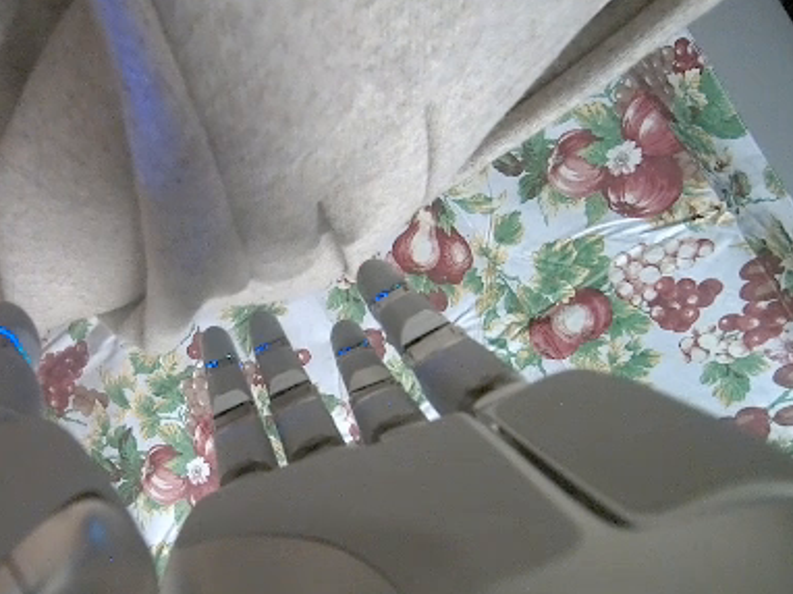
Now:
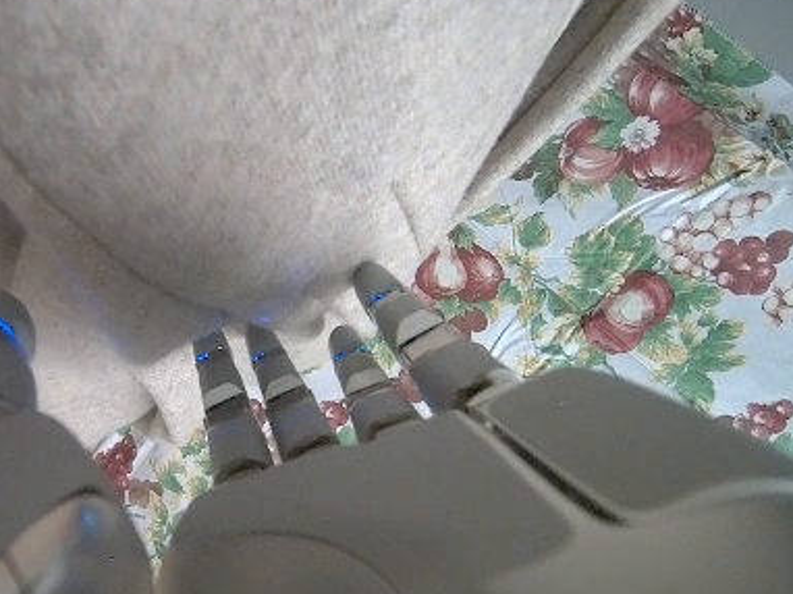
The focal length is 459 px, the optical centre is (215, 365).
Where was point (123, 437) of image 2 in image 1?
[76, 342]
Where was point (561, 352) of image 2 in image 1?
[505, 347]
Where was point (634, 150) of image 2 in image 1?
[614, 173]
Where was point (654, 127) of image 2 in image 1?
[638, 155]
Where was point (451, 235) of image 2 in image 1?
[433, 212]
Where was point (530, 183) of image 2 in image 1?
[516, 181]
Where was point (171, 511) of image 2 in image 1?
[115, 428]
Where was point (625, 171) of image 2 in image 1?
[602, 191]
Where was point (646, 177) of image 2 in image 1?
[618, 201]
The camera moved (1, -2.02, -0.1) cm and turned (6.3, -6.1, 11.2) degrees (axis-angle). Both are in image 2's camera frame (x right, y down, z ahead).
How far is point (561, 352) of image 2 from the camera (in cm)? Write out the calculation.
Match in image 1: (505, 347)
Lens distortion: small
Corrected for the turn = (505, 347) rotated by (-6.3, 6.1, -11.2) degrees = (572, 333)
Shift in y = 333 − 352 = -19 px
Pixels from centre = 333 − 365 = -32 px
Depth = (focal length × move down − pixels from centre × move ahead) / shift = (459 × (-2.02) − (-32) × (-0.1)) / (-19) = (-927.18 − 3.2) / (-19) = -930.38 / (-19) = 49.0 cm
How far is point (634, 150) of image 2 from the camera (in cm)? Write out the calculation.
Match in image 1: (614, 173)
Lens distortion: small, but non-square pixels can throw off triangulation
Depth by eye ≈ 47.7 cm
